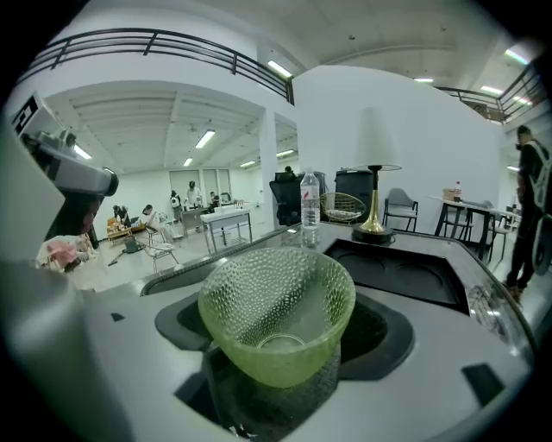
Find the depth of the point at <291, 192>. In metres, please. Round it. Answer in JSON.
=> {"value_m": 1.9}
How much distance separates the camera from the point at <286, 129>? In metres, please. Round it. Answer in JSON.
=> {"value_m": 3.3}
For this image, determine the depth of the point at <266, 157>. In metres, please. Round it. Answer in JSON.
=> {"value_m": 2.2}
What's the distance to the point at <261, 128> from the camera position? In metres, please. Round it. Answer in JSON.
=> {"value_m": 2.1}
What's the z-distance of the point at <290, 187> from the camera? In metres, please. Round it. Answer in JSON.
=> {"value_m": 1.9}
